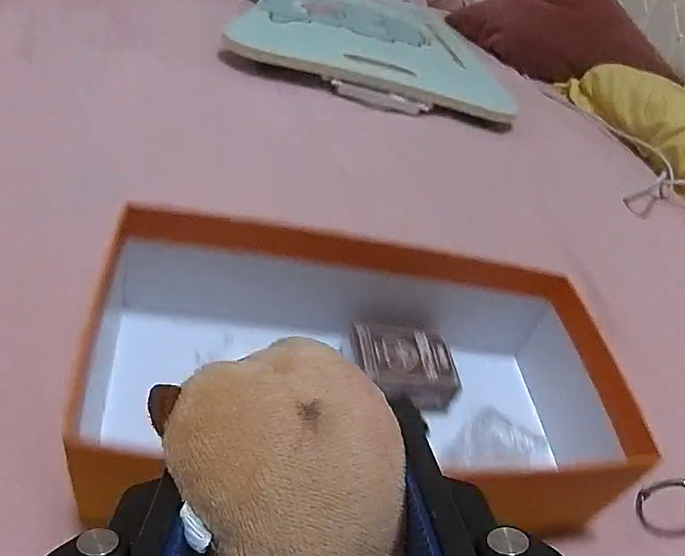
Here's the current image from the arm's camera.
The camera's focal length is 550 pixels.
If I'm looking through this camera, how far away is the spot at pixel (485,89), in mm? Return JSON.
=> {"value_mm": 706}
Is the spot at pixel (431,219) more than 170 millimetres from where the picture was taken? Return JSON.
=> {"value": true}
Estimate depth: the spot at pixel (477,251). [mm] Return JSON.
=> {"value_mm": 415}
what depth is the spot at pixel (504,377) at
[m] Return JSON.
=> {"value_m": 0.313}
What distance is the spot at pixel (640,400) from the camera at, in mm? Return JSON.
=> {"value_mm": 331}
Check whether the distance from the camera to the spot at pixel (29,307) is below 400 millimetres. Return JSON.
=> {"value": true}
